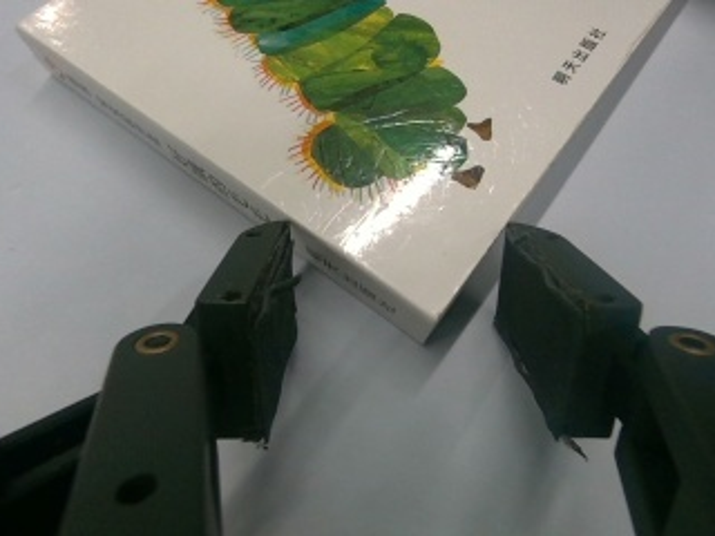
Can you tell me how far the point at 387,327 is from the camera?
0.110 meters

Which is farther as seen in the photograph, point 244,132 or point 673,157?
point 673,157

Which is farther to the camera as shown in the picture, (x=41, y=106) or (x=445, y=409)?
(x=41, y=106)

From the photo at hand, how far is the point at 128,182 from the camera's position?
0.409 ft

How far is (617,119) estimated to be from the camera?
5.24 inches

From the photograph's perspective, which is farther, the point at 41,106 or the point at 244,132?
the point at 41,106

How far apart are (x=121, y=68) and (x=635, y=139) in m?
0.132

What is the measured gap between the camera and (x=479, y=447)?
0.326 feet

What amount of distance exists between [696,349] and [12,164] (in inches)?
6.05

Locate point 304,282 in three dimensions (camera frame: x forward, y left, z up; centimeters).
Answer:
(11.4, 1.2, -0.3)

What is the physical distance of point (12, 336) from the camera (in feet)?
0.356

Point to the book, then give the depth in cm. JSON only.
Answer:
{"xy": [340, 168], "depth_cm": 10.0}

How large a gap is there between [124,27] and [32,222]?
5.2 centimetres

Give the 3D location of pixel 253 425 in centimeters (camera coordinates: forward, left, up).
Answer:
(7.7, 1.6, -2.5)

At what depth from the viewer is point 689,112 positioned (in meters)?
0.134

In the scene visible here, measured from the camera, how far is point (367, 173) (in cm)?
9.9

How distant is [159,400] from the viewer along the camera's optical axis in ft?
0.194

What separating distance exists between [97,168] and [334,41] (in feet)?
0.226
